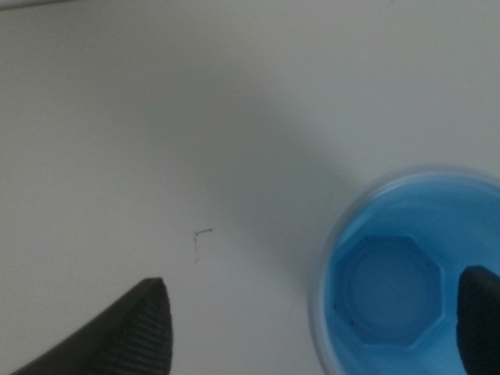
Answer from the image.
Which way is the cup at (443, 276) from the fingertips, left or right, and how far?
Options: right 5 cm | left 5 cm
right 5 cm
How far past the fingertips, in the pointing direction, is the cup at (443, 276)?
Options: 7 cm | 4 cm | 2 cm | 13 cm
7 cm
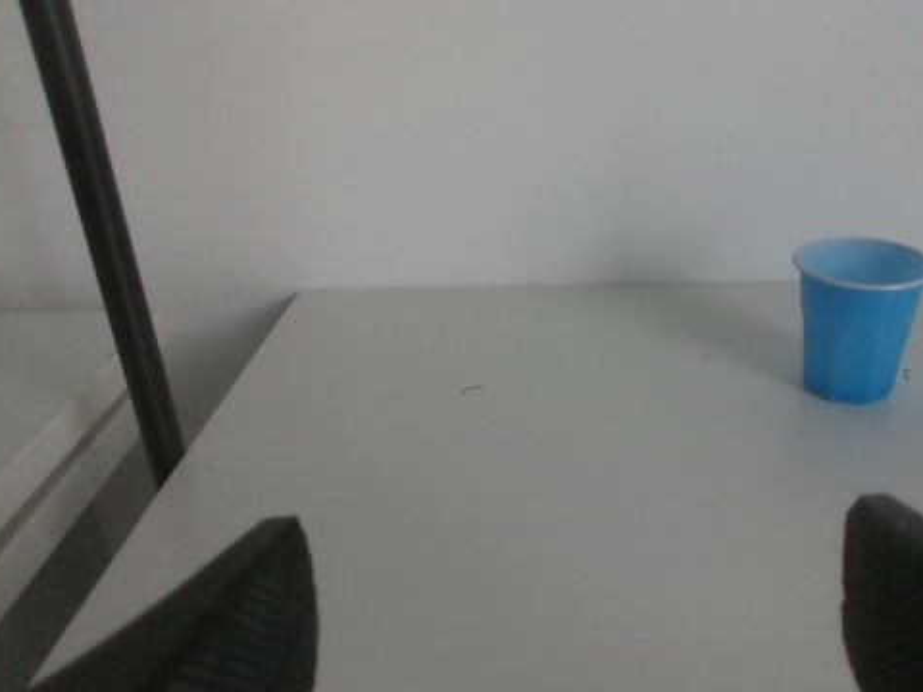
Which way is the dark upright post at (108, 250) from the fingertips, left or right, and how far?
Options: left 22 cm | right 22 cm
left 22 cm
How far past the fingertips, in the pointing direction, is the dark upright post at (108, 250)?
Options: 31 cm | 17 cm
31 cm
